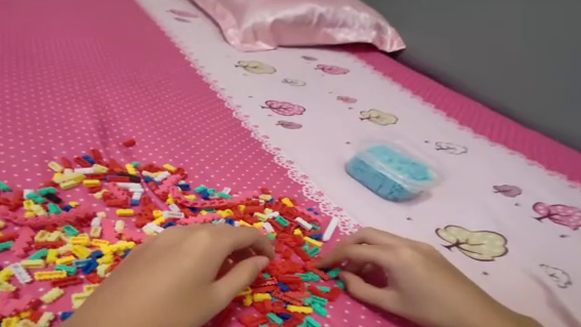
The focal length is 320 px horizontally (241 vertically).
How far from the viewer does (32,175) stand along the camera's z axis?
0.292m

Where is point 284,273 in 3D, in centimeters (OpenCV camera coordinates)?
(-0.3, 12.4, 26.4)

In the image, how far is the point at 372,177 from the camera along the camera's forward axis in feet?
1.498

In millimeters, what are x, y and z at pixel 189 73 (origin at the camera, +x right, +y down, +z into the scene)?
(-186, -203, 664)

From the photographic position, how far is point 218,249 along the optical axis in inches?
6.60

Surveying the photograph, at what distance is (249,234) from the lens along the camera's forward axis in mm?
200

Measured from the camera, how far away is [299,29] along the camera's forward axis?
3.122 feet

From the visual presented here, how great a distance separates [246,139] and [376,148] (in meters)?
0.174

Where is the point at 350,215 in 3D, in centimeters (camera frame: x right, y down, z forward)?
(7.0, 7.9, 38.1)

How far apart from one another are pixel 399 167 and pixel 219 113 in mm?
282

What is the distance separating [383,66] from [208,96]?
57.0 cm

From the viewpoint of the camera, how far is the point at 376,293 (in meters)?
0.244

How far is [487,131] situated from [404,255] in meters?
0.608

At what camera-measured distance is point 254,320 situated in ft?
0.678

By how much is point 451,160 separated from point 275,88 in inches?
14.21

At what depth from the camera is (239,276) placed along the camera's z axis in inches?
7.12

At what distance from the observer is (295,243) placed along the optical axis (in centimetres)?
30.6
